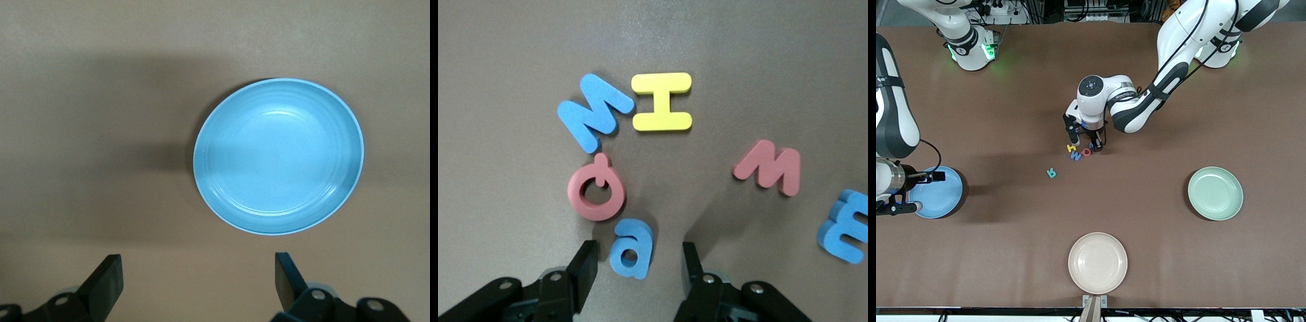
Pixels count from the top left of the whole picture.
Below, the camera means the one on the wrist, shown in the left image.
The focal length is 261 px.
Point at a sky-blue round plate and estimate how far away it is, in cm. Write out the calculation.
Pixel: (279, 158)
Edges: (192, 156), (363, 156)
Apparent size = 363 - 192 = 171 px
True size ≈ 19.5 cm
Depth = focal length × true size / apparent size = 261 × 19.5 / 171 = 29.8 cm
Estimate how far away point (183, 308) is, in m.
0.430
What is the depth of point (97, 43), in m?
0.282
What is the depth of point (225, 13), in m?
0.268
